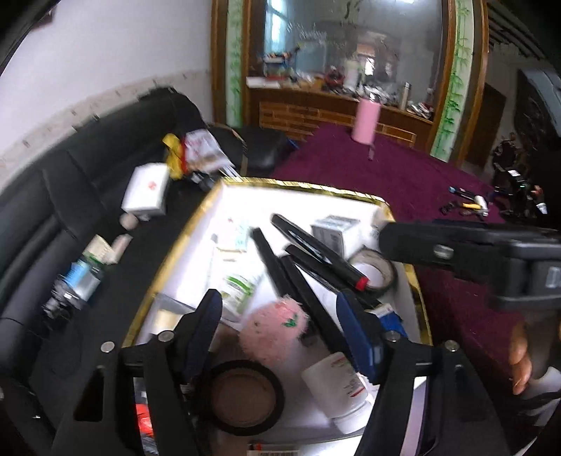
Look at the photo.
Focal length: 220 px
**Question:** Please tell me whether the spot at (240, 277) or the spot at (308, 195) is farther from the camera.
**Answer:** spot at (308, 195)

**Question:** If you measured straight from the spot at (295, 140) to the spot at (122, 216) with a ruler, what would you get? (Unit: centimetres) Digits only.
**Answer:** 108.1

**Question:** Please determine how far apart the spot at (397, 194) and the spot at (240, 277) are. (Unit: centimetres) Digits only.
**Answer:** 35.6

